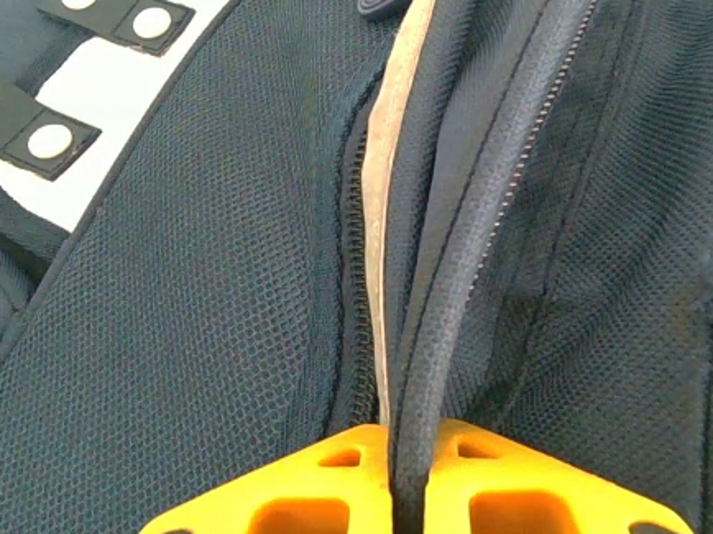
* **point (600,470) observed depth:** 8.8 cm
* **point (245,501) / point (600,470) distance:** 4.8 cm
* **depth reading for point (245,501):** 7.2 cm
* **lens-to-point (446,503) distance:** 6.9 cm
